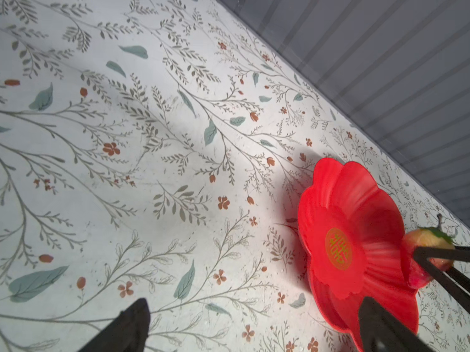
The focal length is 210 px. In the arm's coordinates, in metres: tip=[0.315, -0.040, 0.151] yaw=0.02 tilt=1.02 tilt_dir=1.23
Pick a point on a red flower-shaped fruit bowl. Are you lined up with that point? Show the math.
Red flower-shaped fruit bowl: at (351, 224)
Going straight down, the gripper lands at: (179, 305)
Error right in the image ~ 0.274 m
Error up in the image ~ 0.114 m
Image right, in the arm's axes = (cos(yaw), sin(yaw)) = (cos(0.02), sin(0.02)) = (1.000, 0.020)
Image up, in the arm's axes = (-sin(yaw), cos(yaw)) = (-0.020, 1.000)
Move = error right * image right + error up * image up = 0.274 * (1.000, 0.020) + 0.114 * (-0.020, 1.000) = (0.272, 0.119) m
Goal = tip + move = (0.315, -0.040) + (0.272, 0.119) = (0.587, 0.079) m
Distance to move = sqrt(0.272**2 + 0.119**2) = 0.297 m
Lined up (within 0.02 m)? 0.297 >= 0.02, so no
